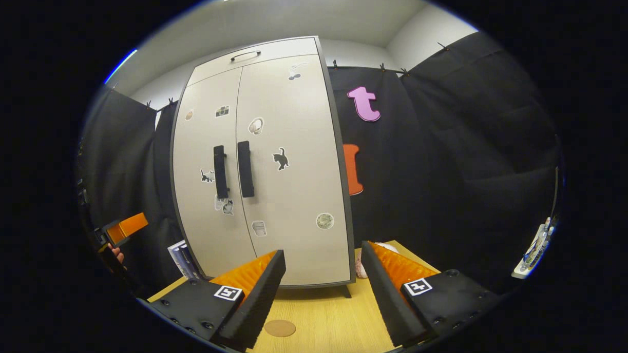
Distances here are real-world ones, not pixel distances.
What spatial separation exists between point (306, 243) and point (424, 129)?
97.9 cm

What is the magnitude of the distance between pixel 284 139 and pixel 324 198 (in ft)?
0.605

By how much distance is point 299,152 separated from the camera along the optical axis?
37.6 centimetres

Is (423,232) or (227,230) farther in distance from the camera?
(423,232)

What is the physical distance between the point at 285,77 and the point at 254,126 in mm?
191

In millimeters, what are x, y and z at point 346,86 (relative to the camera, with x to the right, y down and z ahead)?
(203, -649, 890)

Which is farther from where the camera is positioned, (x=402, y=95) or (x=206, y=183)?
(x=402, y=95)

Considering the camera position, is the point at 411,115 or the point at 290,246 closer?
the point at 290,246

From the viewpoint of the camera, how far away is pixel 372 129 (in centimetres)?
86.8

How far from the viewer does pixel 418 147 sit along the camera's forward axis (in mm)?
841

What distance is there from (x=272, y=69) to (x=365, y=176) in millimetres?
734

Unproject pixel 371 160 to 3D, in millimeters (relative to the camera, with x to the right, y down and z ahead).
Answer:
(318, -102, 867)

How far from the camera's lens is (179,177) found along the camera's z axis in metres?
0.376

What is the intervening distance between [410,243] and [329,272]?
77.5 cm

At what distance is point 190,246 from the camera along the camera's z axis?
1.177ft

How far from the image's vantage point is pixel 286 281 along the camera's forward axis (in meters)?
0.367

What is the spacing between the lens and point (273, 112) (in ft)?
1.243

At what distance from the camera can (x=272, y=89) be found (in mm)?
383

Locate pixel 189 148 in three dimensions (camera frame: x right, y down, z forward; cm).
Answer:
(-37.1, -9.6, 38.1)

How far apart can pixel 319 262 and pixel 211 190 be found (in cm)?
35.4

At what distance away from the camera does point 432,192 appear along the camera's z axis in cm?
80.2
